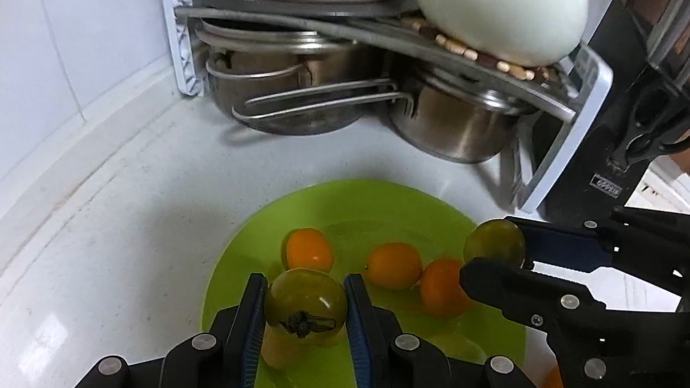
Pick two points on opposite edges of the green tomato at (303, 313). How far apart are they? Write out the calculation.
Physical size ≈ 2.6 cm
Endpoints: (296, 340), (317, 270)
Size in the image = sqrt((317 - 296)^2 + (340 - 270)^2) = 73 px
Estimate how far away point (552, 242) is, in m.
0.11
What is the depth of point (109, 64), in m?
0.27
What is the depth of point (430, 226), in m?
0.24
